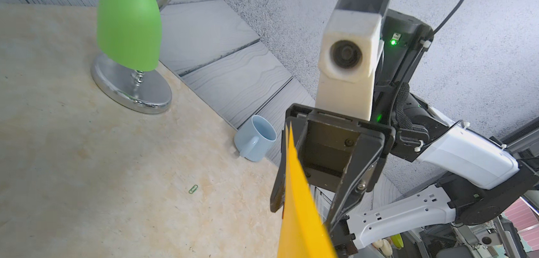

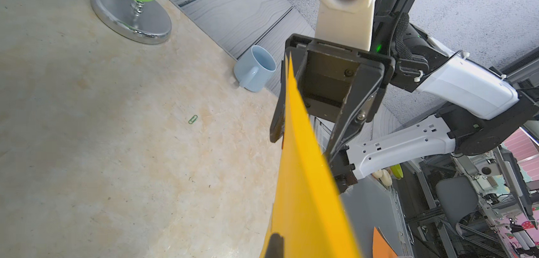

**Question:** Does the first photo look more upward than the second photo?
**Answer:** yes

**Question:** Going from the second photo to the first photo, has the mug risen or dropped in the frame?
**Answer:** dropped

